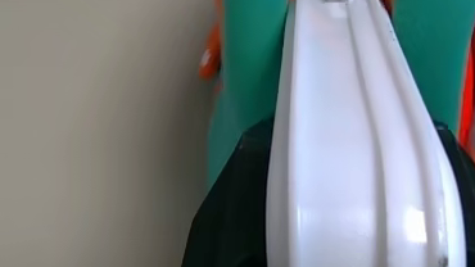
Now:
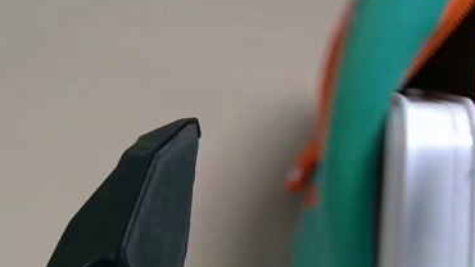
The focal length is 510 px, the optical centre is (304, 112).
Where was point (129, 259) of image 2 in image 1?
on the gripper
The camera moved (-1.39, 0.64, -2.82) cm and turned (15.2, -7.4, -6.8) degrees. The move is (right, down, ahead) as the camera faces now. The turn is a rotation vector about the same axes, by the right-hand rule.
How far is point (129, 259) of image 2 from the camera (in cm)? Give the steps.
Same point in image 1: it moves with the camera, so can't triangulate
Depth ≈ 8.0 cm
